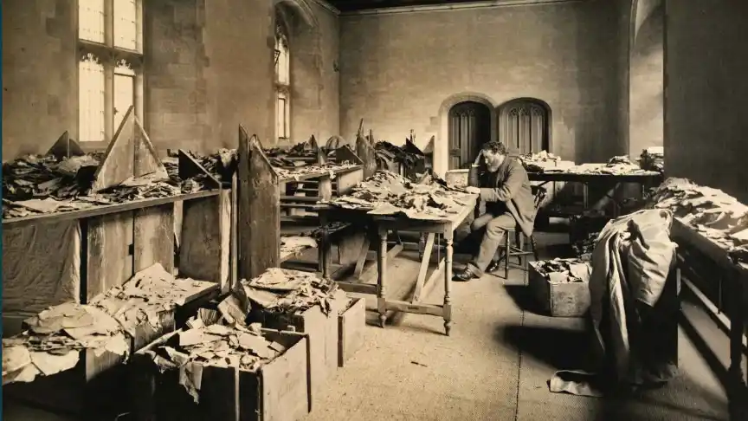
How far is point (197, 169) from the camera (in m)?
4.035
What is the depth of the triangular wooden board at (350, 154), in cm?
686.7
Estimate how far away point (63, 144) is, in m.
4.812
